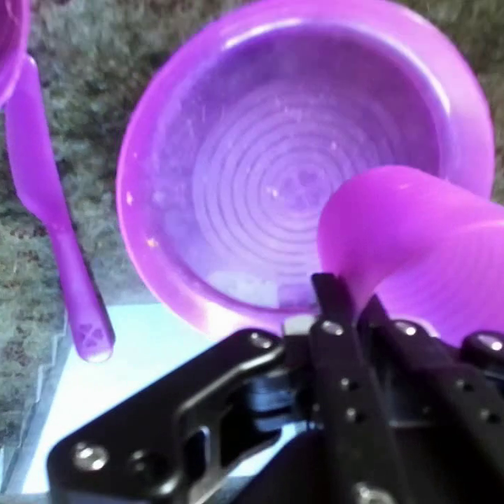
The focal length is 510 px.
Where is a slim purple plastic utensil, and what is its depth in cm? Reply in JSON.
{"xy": [32, 162], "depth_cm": 25.3}
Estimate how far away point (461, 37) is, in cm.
24.3
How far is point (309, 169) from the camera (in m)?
0.265
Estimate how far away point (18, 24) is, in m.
0.205
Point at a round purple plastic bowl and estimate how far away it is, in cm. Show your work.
Location: (318, 89)
Endpoints: (129, 254), (451, 43)
Span in the image = sqrt((451 - 129)^2 + (254 - 43)^2) = 385 px
Real span: about 17.9 cm
Distance from the camera = focal length * real span / span in the image = 510 * 17.9 / 385 = 23.7 cm
